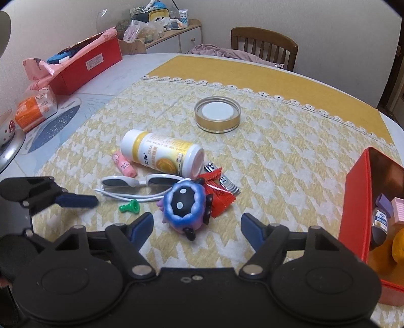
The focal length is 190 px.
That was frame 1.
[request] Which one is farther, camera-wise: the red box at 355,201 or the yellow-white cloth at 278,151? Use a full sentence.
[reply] When the red box at 355,201 and the yellow-white cloth at 278,151 are compared by camera distance, the farther is the yellow-white cloth.
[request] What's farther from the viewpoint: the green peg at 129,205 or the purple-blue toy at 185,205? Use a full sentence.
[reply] Of the green peg at 129,205 and the purple-blue toy at 185,205, the camera is farther from the green peg.
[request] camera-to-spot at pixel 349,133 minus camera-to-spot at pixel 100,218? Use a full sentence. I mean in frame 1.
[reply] The spot at pixel 349,133 sits deeper in the scene than the spot at pixel 100,218, by 6.8 centimetres.
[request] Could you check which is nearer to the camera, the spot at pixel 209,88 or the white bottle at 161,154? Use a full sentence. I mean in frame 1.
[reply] Measured from the camera, the closer of the spot at pixel 209,88 and the white bottle at 161,154 is the white bottle at 161,154.
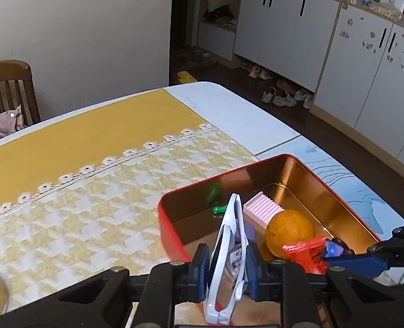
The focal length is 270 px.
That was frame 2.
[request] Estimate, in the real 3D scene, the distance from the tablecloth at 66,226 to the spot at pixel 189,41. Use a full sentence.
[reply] Measured point to point, the tablecloth at 66,226 and the spot at pixel 189,41 are 307.0 centimetres apart.
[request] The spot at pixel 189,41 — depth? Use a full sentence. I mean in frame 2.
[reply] Measured from the camera, the spot at pixel 189,41 is 296.2 centimetres away.
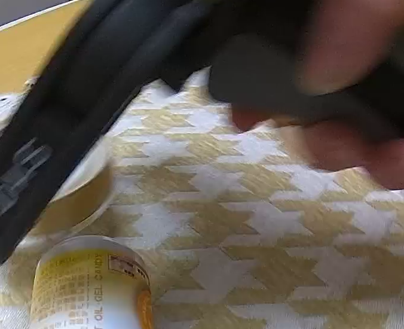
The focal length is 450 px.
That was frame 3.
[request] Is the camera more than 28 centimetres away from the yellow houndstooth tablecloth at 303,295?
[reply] no
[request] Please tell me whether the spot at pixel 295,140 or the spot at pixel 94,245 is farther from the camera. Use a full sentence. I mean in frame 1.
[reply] Ranking the spot at pixel 295,140 and the spot at pixel 94,245 by depth, the farther comes out as the spot at pixel 295,140.
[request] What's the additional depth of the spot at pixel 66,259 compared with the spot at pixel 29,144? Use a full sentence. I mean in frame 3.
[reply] The depth gap between the spot at pixel 29,144 and the farther spot at pixel 66,259 is 5.6 centimetres.
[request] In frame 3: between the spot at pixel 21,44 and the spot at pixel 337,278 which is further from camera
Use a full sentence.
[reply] Of the spot at pixel 21,44 and the spot at pixel 337,278, the more distant from the viewpoint is the spot at pixel 21,44.
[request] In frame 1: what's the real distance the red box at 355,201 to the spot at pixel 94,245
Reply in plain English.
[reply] Straight-line distance, the red box at 355,201 to the spot at pixel 94,245: 25.3 centimetres.
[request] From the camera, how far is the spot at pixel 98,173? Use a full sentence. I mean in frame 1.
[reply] The spot at pixel 98,173 is at a depth of 25.7 centimetres.
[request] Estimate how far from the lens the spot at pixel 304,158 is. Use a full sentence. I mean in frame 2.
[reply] In camera coordinates, the spot at pixel 304,158 has a depth of 43.0 centimetres.
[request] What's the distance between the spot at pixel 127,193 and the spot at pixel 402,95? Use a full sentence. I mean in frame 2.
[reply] The direct distance between the spot at pixel 127,193 and the spot at pixel 402,95 works out to 181.7 centimetres.
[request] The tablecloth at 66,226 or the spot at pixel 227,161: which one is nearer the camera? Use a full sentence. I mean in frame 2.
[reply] Between the tablecloth at 66,226 and the spot at pixel 227,161, the lens is nearest to the tablecloth at 66,226.
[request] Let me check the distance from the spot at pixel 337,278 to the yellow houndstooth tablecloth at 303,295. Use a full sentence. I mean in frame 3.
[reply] distance from the spot at pixel 337,278 to the yellow houndstooth tablecloth at 303,295 is roughly 2.2 centimetres
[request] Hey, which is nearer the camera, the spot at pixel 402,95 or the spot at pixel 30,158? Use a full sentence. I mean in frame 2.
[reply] Looking at the spot at pixel 402,95 and the spot at pixel 30,158, what sits nearer the lens is the spot at pixel 30,158.
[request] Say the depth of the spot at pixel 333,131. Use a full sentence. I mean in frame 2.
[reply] From the look of it, the spot at pixel 333,131 is 189.9 centimetres from the camera.
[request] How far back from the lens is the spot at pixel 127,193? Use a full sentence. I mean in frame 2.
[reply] The camera is separated from the spot at pixel 127,193 by 34.4 centimetres.
